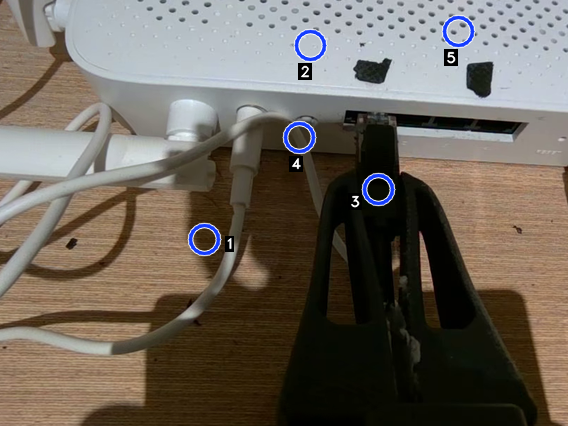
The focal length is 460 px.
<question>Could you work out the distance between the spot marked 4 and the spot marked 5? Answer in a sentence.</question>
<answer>It comes to 58 mm.</answer>
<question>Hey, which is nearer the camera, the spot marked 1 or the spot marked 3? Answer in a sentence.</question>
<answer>Pretty sure it's the spot marked 3.</answer>
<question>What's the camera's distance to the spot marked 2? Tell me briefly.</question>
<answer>Around 130 mm.</answer>
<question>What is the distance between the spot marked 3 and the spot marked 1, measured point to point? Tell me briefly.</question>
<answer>Approximately 60 mm.</answer>
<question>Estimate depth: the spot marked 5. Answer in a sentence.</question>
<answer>It's roughly 130 mm from the lens.</answer>
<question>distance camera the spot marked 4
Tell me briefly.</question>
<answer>141 mm or so.</answer>
